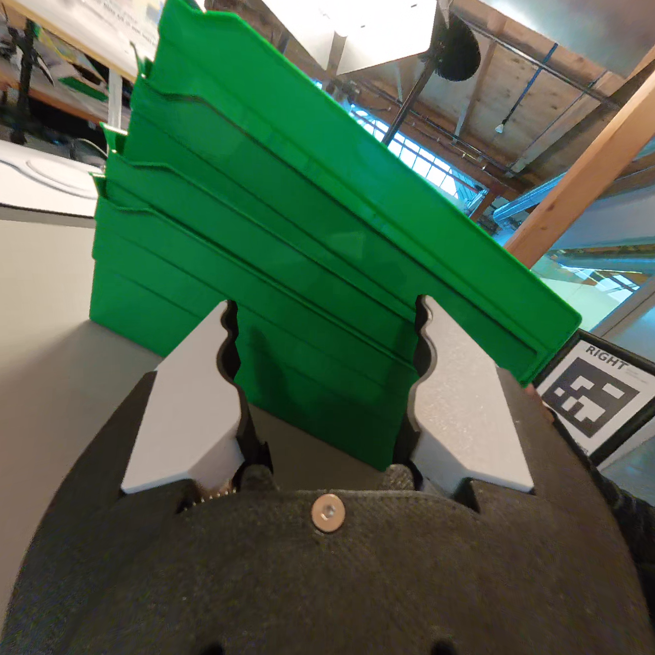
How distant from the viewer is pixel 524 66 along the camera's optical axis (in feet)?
10.740

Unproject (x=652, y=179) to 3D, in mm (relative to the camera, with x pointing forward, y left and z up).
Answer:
(3257, -3851, 1753)

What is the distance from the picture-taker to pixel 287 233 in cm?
15.1

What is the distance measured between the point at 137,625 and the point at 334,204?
0.149 metres

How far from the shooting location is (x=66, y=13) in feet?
0.937

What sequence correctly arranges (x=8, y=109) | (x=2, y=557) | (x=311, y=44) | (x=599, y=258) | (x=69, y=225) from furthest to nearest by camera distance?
(x=599, y=258), (x=8, y=109), (x=311, y=44), (x=69, y=225), (x=2, y=557)

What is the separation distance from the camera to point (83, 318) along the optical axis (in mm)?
198

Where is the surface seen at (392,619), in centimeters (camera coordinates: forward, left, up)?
(3.9, -0.9, -4.2)

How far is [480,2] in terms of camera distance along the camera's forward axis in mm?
2749

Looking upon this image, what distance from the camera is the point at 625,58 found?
1464mm

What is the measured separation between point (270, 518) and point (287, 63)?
0.163 metres

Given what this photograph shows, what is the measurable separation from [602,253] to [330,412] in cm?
510.4

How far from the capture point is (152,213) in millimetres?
150

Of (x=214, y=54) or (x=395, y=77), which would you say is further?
(x=395, y=77)

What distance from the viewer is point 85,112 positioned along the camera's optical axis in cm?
121.9

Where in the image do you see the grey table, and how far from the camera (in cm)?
(46,319), 18.1 cm

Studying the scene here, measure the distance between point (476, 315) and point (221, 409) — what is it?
0.143m

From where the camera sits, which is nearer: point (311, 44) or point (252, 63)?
point (252, 63)
